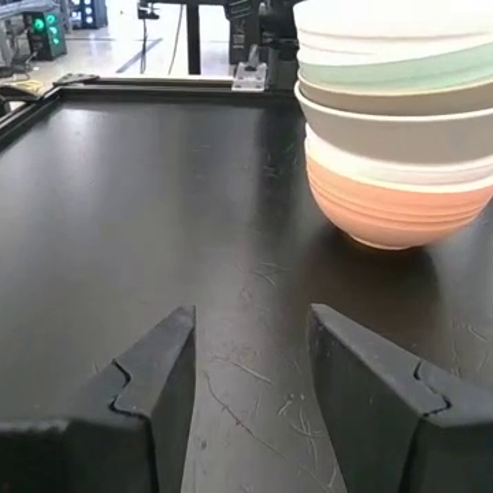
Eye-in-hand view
**how far is the white bowl at pixel (393,173) in front of gripper along the direction its pointing
Give it in centimeters. Digits only.**
17.1

**What is the lateral distance, with direction, from the gripper tips to the salmon-orange bowl at pixel (396,217) (centimeters)? Digits only. Positive means right.**
+10.8

**In the gripper's frame, what is the left/right and up/down move toward the beige-grey bowl at pixel (453,137) (centimeters)? Digits only. Use signs: + is right and up.**
[+11.8, +3.2]

**What's the left-right and up-down distance between where the gripper is pointing and the white bowl at pixel (393,173) (centimeters)? Digits only. Positive means right and up.**
[+9.9, +0.8]

**How far should I advance the hand so its fingertips are level with the salmon-orange bowl at pixel (396,217) (centimeters)? Digits only.**
18.0

**what's the forward distance to the beige-grey bowl at pixel (453,137) from the fingertips along the tool axis
Give it in centimeters. Digits only.**
14.6

